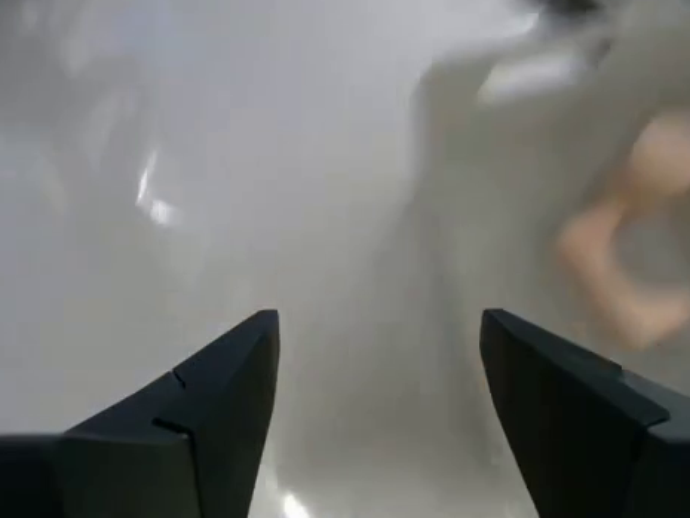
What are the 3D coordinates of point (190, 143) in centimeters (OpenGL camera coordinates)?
(-9.5, 7.1, -29.7)

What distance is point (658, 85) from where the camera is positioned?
22.0 cm

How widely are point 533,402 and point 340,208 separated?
0.660ft

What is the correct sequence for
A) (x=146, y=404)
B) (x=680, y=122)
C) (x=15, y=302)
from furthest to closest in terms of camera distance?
(x=15, y=302), (x=680, y=122), (x=146, y=404)

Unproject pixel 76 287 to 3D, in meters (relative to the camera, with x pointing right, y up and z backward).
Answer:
(-0.151, -0.016, -0.271)

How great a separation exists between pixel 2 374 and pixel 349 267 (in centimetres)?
19.4

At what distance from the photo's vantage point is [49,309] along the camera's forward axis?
0.268 m

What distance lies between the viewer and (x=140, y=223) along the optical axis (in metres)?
0.282

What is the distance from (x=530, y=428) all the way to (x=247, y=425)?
5.0 cm

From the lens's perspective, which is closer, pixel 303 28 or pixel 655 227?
pixel 655 227

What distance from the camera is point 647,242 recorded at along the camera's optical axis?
23.3cm

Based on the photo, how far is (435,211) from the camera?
269 millimetres

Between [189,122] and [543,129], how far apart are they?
20.7 centimetres

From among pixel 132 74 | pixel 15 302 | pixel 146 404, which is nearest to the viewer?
pixel 146 404

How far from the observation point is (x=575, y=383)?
0.240 ft

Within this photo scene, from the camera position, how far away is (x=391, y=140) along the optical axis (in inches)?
11.34

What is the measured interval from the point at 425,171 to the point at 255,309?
119 mm

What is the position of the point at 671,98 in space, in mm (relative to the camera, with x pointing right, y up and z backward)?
(150, 74, -221)

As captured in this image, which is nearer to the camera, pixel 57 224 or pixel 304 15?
pixel 57 224

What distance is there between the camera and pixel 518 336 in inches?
3.60

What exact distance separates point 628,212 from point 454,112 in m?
0.092

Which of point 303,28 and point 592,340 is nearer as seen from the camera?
point 592,340

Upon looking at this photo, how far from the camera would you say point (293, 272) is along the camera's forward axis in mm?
266
